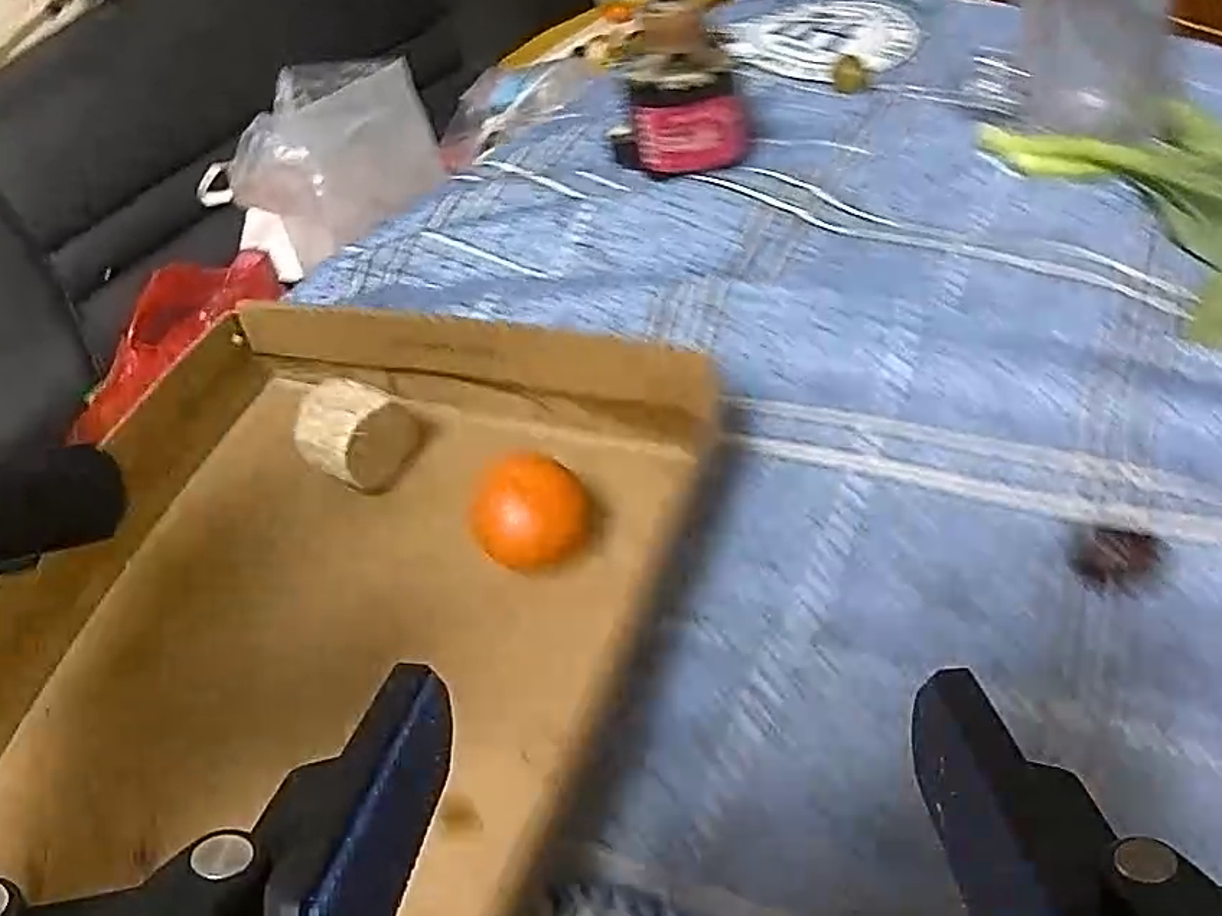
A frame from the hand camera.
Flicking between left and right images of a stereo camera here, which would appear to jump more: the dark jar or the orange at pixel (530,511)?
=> the orange
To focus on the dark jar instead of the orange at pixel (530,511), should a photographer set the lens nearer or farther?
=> farther
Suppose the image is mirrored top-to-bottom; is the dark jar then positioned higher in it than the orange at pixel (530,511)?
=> no
